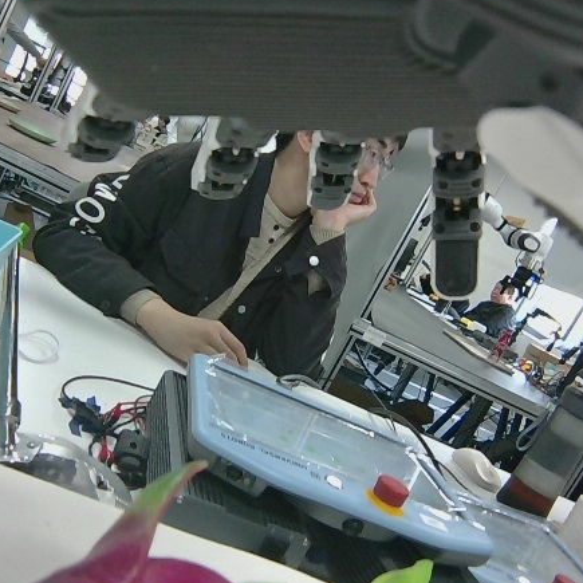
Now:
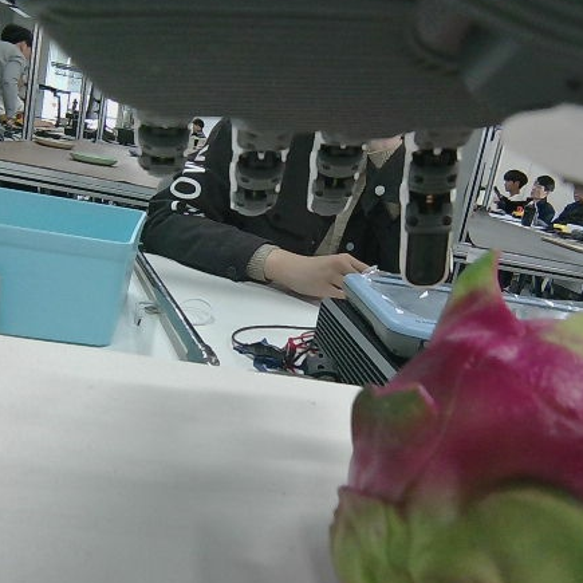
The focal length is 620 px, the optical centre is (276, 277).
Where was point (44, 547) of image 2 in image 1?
out of view
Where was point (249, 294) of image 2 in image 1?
[113, 334]
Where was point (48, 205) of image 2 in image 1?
out of view
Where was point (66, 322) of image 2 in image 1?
out of view
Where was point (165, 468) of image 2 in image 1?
out of view
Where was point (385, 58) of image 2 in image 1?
on the gripper
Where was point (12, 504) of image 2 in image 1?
out of view
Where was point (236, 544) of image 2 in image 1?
out of view
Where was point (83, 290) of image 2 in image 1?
out of view
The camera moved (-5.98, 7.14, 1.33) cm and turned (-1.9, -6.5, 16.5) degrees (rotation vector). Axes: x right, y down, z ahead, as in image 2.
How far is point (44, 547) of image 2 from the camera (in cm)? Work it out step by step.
In image 1: out of view, so can't triangulate
Depth by eye ≈ 16.4 cm
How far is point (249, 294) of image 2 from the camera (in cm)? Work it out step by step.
In image 1: (113, 334)
Lens distortion: small
With the camera's turn undone = (113, 334) rotated by (1.9, 6.5, -16.5) degrees = (205, 346)
Parallax in y = 346 − 294 = 52 px
Pixels from centre = 346 − 277 = 69 px
Depth = (focal length × move down − pixels from centre × move ahead) / parallax = (620 × 7.14 − 69 × 1.33) / 52 = (4426.8 − 91.77) / 52 = 4335.03 / 52 = 83.4 cm
